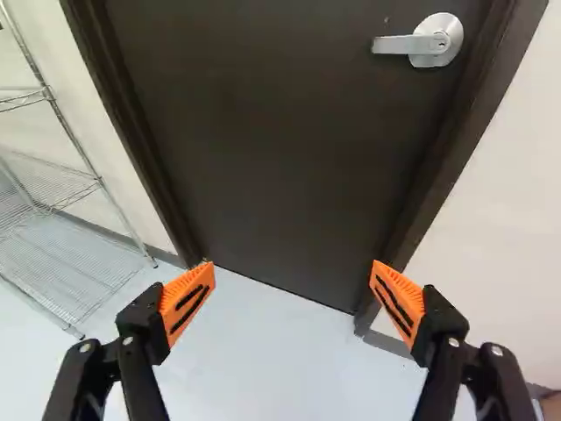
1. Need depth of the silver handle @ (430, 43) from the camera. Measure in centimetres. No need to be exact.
33 cm
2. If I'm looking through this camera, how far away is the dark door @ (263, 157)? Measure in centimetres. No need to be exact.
64 cm
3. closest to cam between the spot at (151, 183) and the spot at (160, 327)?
The spot at (160, 327)
